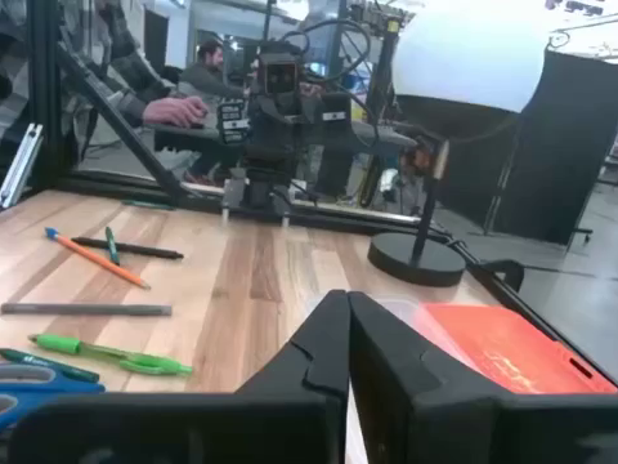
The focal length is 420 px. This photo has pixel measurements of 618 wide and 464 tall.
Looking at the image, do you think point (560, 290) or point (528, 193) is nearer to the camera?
point (560, 290)

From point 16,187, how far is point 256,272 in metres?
0.405

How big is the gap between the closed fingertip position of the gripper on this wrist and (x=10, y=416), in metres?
0.272

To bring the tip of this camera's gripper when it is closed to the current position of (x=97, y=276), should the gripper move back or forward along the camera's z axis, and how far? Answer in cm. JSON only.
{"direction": "forward", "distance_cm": 36.0}

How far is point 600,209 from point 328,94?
5.194m

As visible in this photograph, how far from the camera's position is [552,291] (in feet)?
10.203

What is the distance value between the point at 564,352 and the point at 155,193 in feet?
2.117

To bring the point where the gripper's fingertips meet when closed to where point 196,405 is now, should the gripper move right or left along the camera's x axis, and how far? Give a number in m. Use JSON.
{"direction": "left", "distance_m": 0.019}

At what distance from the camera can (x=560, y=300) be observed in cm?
297.6

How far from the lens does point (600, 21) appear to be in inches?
146.02

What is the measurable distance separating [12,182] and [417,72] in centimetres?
61.6

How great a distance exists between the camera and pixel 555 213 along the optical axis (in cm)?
405.5

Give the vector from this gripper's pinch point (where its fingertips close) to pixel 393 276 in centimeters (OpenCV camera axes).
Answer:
(11.6, 4.7, 51.4)

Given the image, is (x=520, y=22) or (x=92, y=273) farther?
(x=520, y=22)

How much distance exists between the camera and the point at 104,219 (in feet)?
2.061

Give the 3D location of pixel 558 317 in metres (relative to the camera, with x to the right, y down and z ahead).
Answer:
(1.623, 0.558, 2.715)

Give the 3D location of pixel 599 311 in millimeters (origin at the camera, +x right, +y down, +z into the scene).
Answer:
(2036, 555, 2919)

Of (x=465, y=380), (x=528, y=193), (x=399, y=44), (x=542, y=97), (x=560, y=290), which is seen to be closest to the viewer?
(x=465, y=380)

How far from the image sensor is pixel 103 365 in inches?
13.32

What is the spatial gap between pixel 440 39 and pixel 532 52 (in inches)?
4.48

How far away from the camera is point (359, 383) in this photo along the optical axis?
0.086 metres

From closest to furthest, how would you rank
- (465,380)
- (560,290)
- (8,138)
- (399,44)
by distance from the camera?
1. (465,380)
2. (399,44)
3. (8,138)
4. (560,290)

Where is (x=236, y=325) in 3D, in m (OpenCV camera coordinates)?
(-0.075, 0.096, 0.428)

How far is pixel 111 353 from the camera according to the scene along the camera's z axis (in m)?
0.346

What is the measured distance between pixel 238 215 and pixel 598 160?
13.853 ft

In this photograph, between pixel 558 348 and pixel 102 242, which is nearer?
pixel 558 348

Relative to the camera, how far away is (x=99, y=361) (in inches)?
13.40
